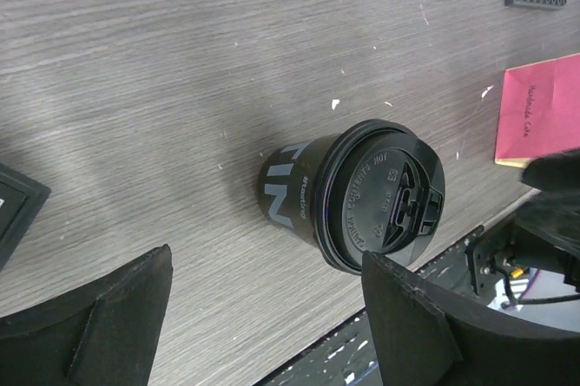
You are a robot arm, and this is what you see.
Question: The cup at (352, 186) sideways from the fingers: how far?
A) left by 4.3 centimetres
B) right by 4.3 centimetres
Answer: B)

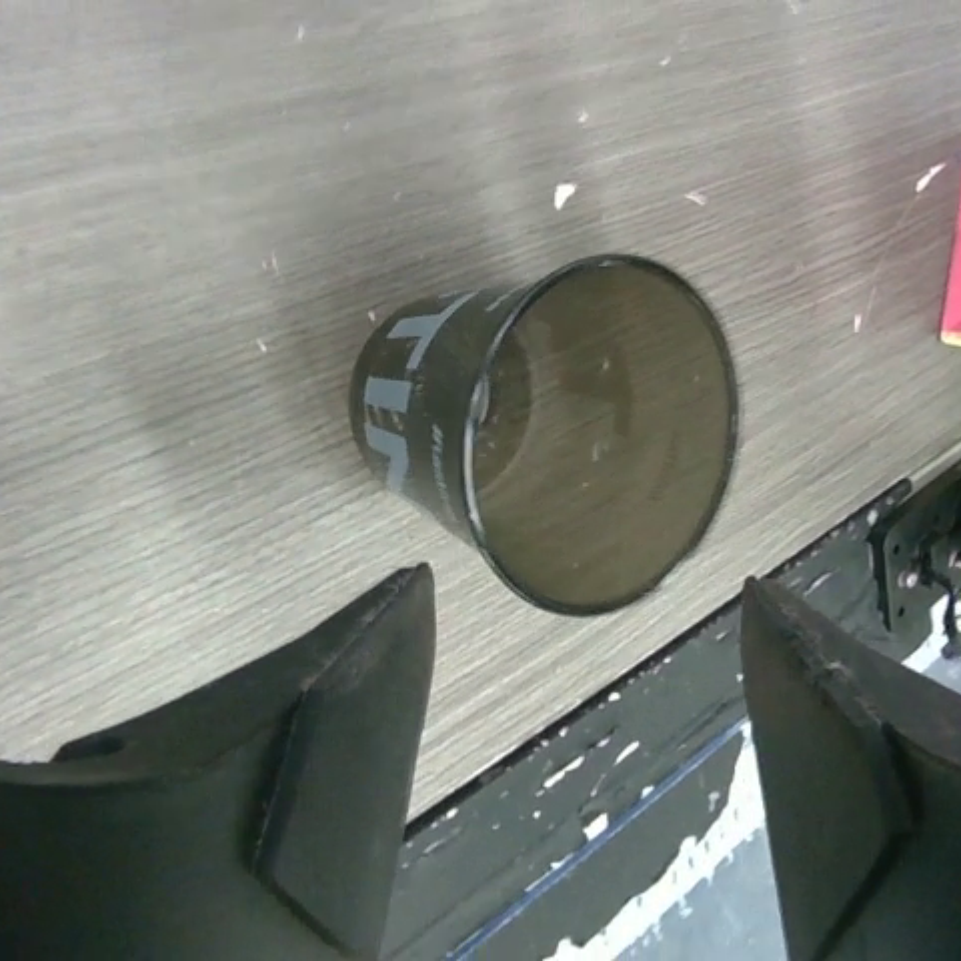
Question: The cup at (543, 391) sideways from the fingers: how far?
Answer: left by 1.5 centimetres

